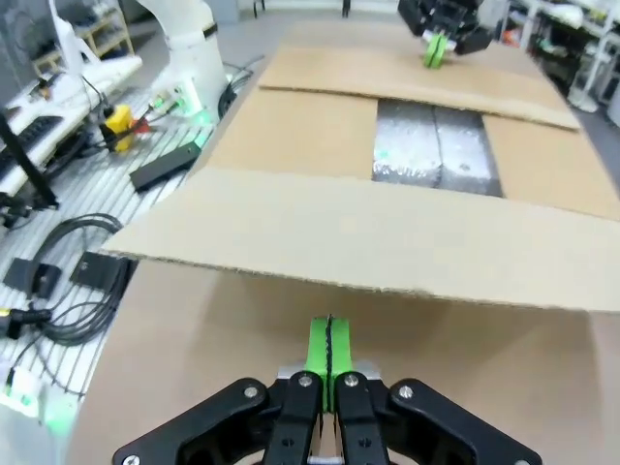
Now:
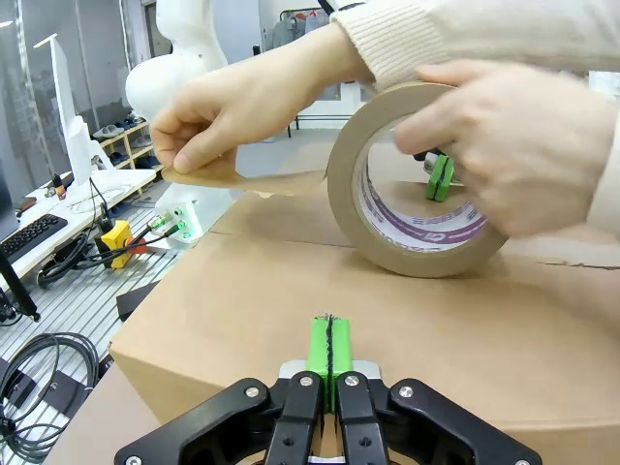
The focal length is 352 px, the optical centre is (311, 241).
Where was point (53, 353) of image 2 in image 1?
[75, 236]
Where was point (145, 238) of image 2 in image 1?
[147, 118]
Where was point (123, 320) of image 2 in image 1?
[140, 193]
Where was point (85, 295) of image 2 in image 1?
[96, 179]
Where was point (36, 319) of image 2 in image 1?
[56, 208]
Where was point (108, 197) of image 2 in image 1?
[100, 88]
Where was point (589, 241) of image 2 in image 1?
[549, 108]
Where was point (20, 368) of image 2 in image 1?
[44, 260]
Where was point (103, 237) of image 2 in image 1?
[107, 123]
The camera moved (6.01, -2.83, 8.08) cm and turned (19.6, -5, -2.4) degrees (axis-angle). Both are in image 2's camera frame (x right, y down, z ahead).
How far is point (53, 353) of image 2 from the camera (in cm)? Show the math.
In image 1: (75, 236)
Lens distortion: too large to triangulate
Estimated depth ~ 47.3 cm
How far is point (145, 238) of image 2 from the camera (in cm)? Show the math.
In image 1: (147, 118)
Lens distortion: too large to triangulate
Estimated depth ~ 70.9 cm
